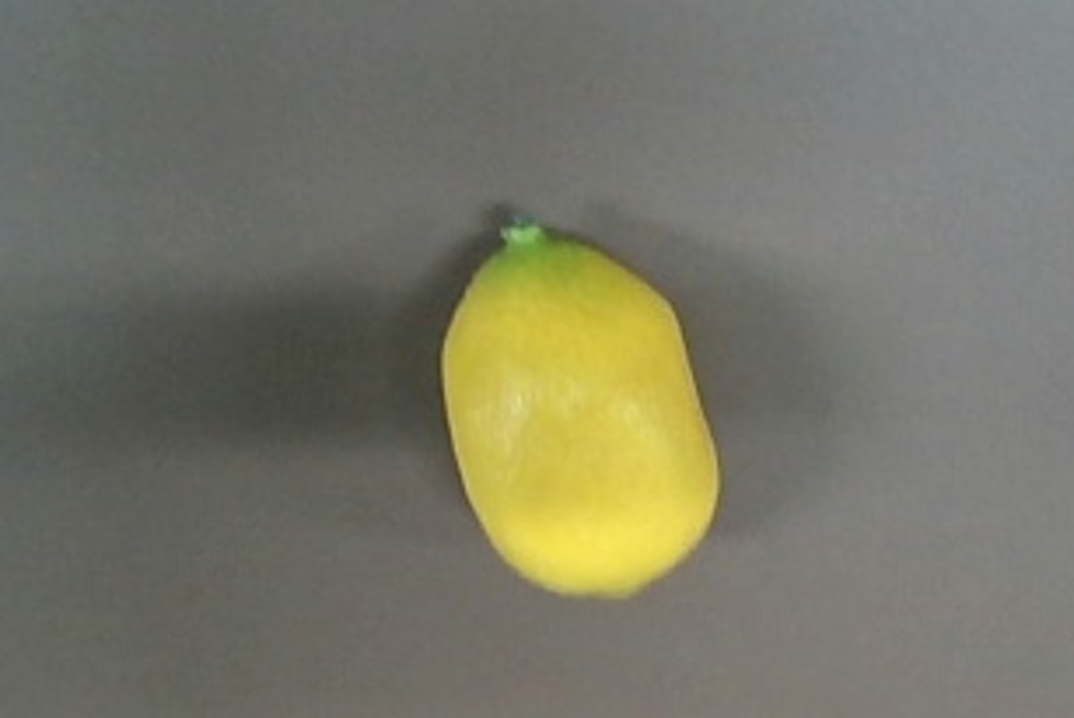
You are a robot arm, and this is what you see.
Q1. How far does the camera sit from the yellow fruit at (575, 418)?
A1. approx. 0.294 meters

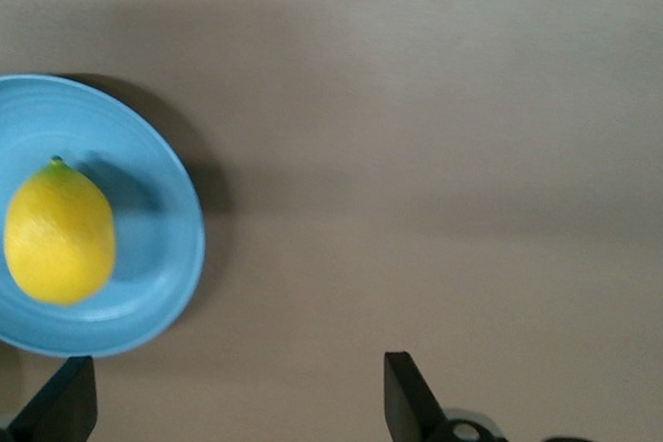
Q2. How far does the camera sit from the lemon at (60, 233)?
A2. approx. 0.279 meters

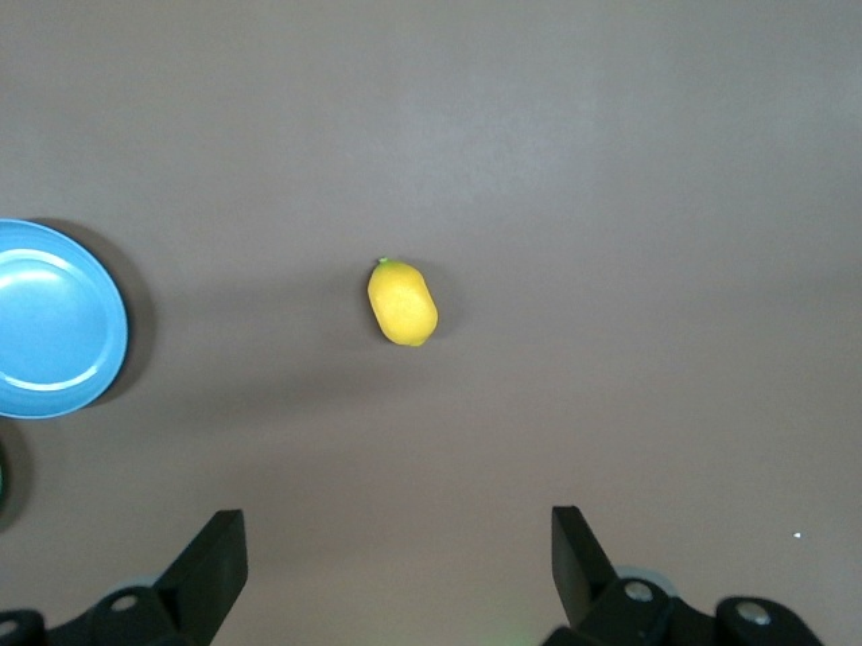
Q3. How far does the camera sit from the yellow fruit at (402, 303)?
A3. approx. 0.489 meters

